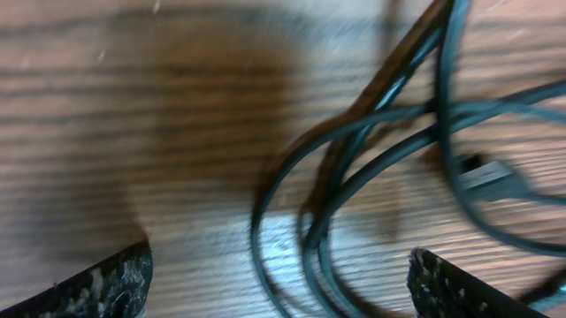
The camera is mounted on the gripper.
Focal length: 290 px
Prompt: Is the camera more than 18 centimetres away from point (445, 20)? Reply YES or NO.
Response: NO

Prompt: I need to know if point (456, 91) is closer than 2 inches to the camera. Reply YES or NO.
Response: NO

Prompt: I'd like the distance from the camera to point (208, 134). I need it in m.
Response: 0.084

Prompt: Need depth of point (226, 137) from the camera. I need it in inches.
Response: 3.4

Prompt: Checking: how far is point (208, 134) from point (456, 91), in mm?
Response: 76

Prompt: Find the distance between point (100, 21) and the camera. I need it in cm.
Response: 7.2

